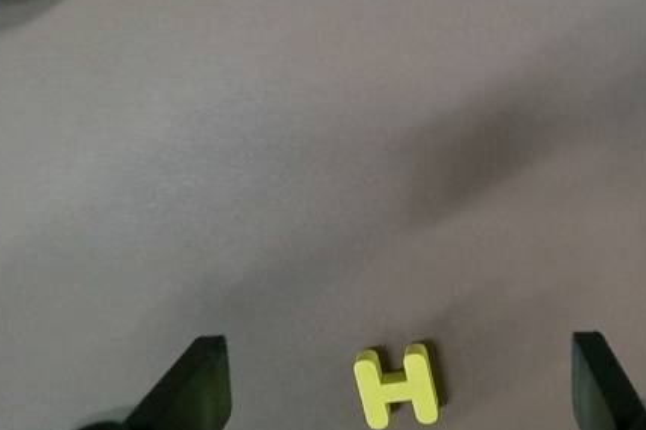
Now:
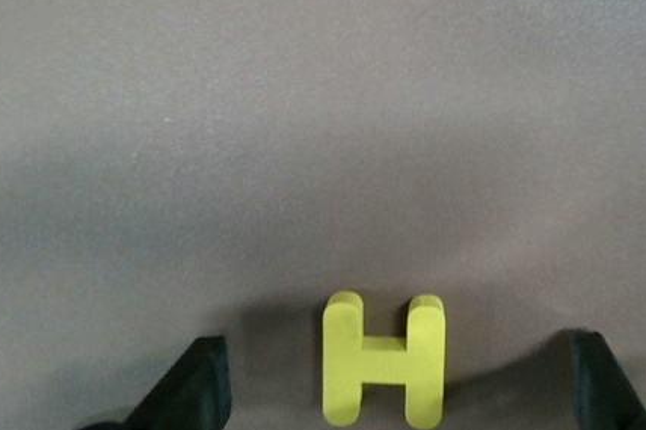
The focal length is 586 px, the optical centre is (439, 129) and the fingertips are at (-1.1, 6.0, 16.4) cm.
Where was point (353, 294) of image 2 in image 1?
[372, 352]
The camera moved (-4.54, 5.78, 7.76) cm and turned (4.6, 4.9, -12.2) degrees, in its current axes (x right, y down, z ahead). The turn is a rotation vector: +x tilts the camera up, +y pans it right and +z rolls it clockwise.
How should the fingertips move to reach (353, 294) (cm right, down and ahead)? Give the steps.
Match in image 1: (372, 352)
Lens distortion: small
Corrected for the turn = (372, 352) rotated by (-4.6, -4.9, 12.2) degrees = (264, 386)
Shift in y = 386 - 294 = 92 px
Pixels from centre = 386 - 129 = 257 px
Depth = (focal length * move down - pixels from centre * move ahead) / shift = (586 * 5.78 - 257 * 7.76) / 92 = (3387.08 - 1994.32) / 92 = 1392.76 / 92 = 15.1 cm
Right of the camera = (x - centre x) * depth / focal length = (353 - 439) * 15.1 / 586 = -2.2 cm
Down from the camera = (y - centre y) * depth / focal length = (294 - 129) * 15.1 / 586 = 4.3 cm
From the fingertips = (right, down, depth) - fingertips = (-2.2, 4.3, 15.1) - (-1.1, 6.0, 16.4) = (-1.1, -1.7, -1.3) cm
Between the fingers? maybe
